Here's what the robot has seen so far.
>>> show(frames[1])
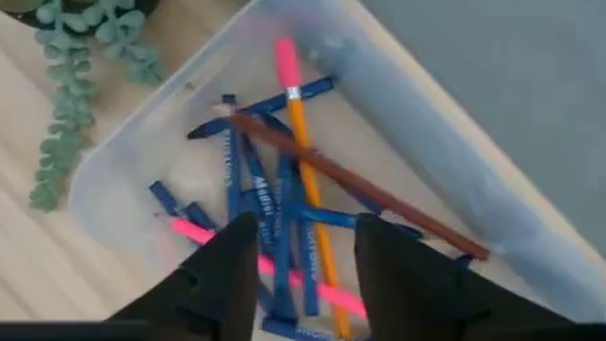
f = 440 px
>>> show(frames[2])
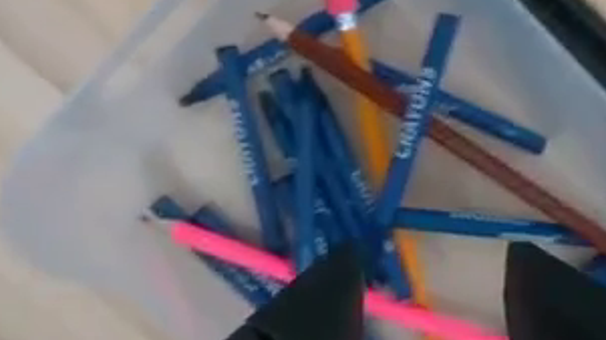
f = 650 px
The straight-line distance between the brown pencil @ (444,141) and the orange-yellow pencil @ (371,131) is 1.1 inches.
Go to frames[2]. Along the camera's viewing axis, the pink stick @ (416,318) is 9.5 inches out.
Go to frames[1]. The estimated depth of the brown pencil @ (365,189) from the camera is 9.7 inches.
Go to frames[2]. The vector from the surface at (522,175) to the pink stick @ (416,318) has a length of 2.6 inches.
